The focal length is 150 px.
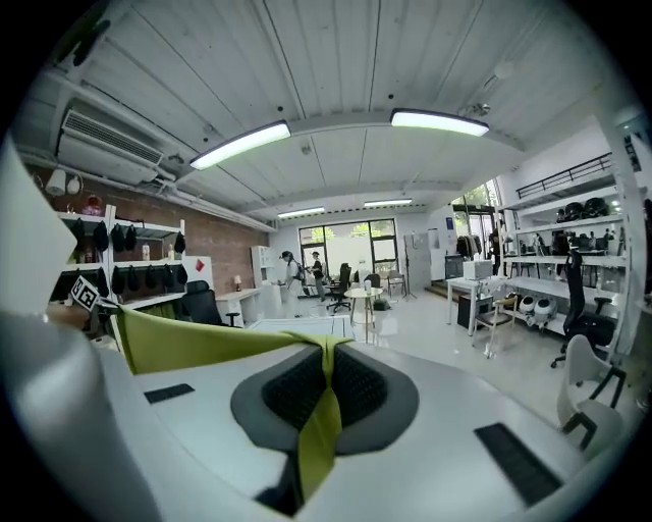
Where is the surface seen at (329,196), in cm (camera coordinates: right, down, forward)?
(17.3, -205.3, 462.3)

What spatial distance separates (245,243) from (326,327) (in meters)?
5.688

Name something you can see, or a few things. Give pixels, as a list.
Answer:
- cloth (195, 342)

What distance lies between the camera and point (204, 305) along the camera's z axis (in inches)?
95.23

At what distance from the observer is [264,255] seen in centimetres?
652.3

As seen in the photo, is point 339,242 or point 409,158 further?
point 339,242

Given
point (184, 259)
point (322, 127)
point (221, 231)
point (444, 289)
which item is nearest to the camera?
point (322, 127)

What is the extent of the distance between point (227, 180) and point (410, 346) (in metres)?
5.536

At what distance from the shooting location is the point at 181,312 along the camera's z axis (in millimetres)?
2125

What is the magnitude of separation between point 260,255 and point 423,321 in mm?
6140

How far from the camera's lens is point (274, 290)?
602.0 centimetres

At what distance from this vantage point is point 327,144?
2.612 meters

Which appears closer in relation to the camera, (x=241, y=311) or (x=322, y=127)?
(x=322, y=127)

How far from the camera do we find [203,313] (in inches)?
92.15

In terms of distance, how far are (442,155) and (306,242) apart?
5756 mm

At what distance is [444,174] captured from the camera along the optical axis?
3659mm

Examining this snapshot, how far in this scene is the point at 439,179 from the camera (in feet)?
13.189

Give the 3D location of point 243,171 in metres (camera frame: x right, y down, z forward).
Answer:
(-1.880, -2.130, 3.129)
